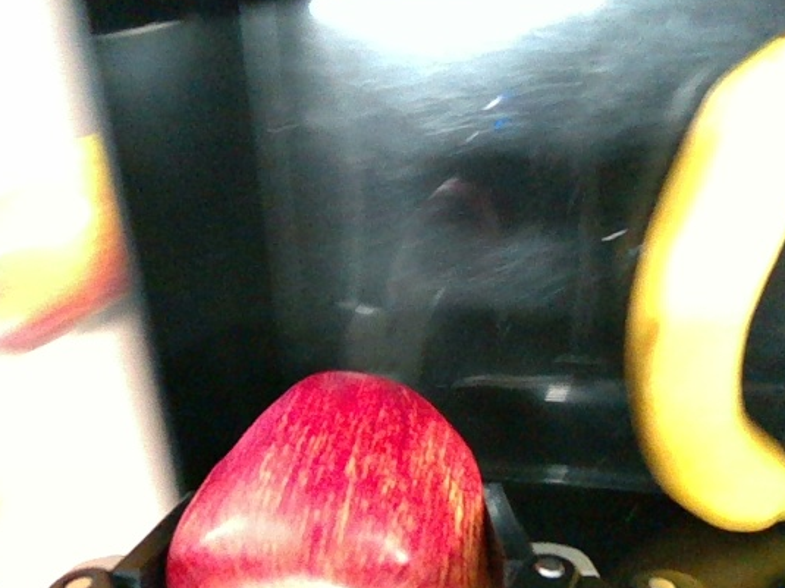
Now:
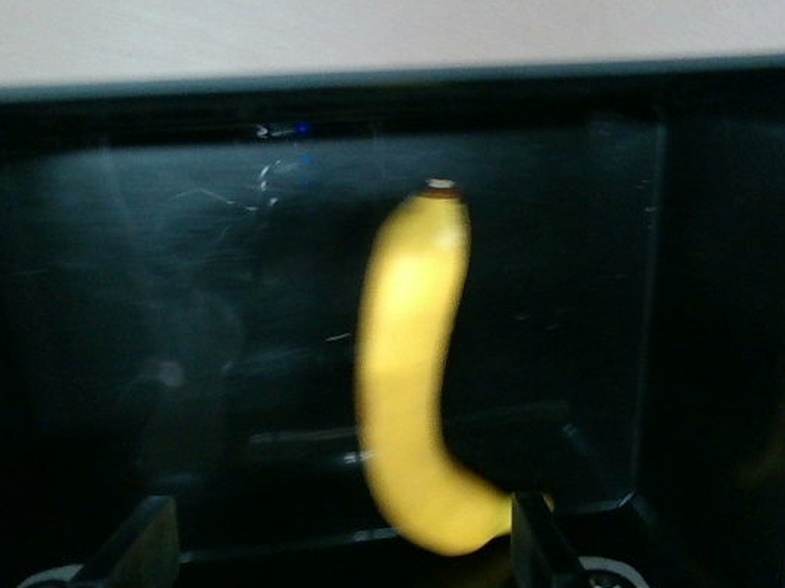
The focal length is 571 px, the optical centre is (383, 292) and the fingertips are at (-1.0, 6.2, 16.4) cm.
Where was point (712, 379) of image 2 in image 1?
out of view
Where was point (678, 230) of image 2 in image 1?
out of view
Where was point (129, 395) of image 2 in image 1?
[361, 277]
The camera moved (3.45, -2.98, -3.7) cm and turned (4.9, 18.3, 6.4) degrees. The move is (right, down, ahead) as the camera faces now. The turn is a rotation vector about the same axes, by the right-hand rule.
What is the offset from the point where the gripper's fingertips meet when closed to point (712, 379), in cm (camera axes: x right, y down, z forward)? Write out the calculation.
Match in image 1: out of view, so can't triangulate
Estimated depth ≈ 25.2 cm
Right of the camera ≈ 14.7 cm
Down from the camera ≈ 3.9 cm
From the fingertips = (right, down, depth) − fingertips = (14.7, 3.9, 25.2) − (-1.0, 6.2, 16.4) = (15.7, -2.3, 8.8) cm
Would the fingertips close on that exact spot? no
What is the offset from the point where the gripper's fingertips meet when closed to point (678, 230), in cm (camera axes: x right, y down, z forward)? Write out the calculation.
Match in image 1: out of view, so can't triangulate
Estimated depth ≈ 26.3 cm
Right of the camera = (x − centre x) × depth ÷ focal length = (678 − 383) × 26.3 ÷ 571 = 13.6 cm
Down from the camera = (y − centre y) × depth ÷ focal length = (230 − 292) × 26.3 ÷ 571 = -2.9 cm
From the fingertips = (right, down, depth) − fingertips = (13.6, -2.9, 26.3) − (-1.0, 6.2, 16.4) = (14.6, -9.1, 9.9) cm
Would the fingertips close on that exact spot? no
